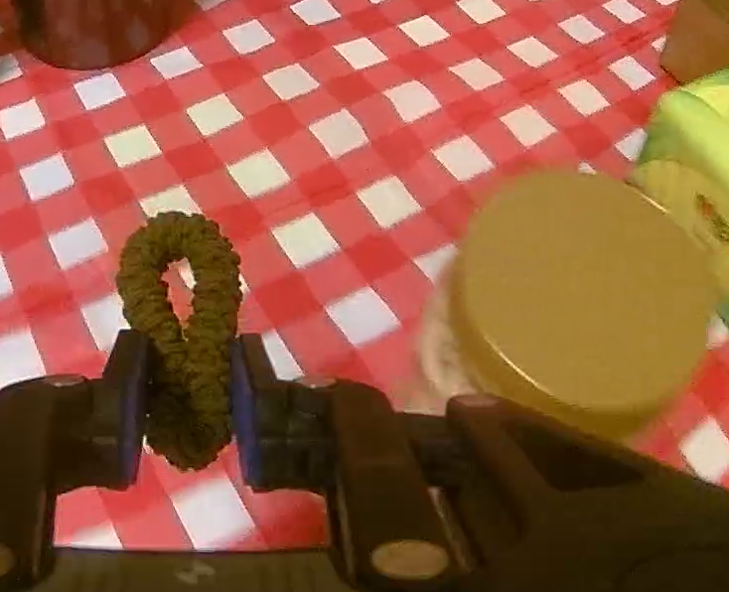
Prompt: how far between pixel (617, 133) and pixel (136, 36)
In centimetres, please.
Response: 32.6 centimetres

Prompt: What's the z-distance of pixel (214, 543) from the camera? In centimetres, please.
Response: 30.5 centimetres

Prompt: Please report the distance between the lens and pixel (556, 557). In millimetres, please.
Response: 66 millimetres

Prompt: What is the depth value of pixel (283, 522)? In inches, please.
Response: 12.4 inches

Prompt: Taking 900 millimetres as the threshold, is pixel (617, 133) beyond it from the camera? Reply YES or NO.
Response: NO

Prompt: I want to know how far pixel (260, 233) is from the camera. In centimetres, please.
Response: 39.8 centimetres

